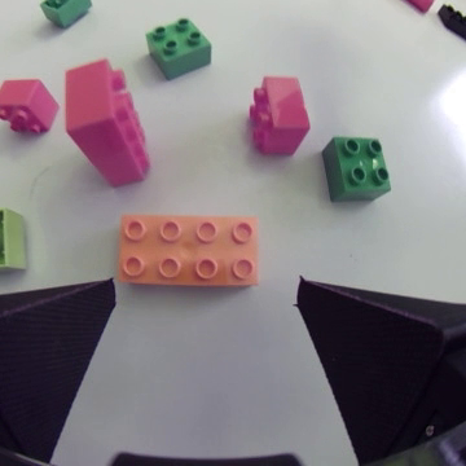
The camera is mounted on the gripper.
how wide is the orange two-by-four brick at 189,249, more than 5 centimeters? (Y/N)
N

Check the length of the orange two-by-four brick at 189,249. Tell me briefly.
Probably 6.1 centimeters.

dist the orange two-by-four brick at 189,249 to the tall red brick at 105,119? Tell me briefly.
My estimate is 6.4 centimeters.

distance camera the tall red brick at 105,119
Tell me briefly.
Maybe 9.6 centimeters.

